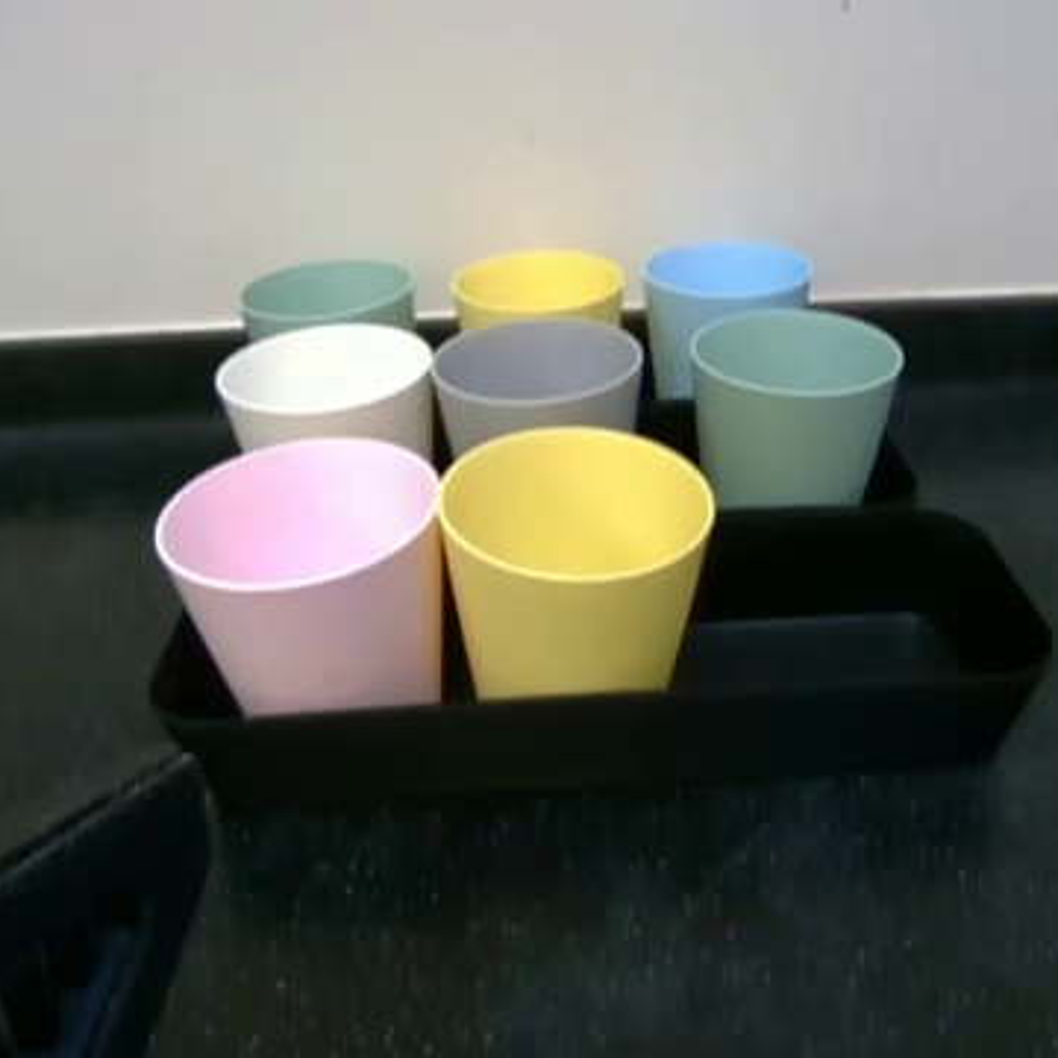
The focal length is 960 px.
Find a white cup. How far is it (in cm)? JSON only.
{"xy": [330, 380], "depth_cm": 37.9}
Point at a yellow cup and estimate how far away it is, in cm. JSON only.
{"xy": [574, 501], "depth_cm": 31.2}
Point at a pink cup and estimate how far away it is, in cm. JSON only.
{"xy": [298, 530], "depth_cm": 30.3}
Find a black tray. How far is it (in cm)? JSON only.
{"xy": [868, 645], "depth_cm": 35.4}
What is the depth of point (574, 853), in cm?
28.0
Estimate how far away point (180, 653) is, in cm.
29.5
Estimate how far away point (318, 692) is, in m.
0.27
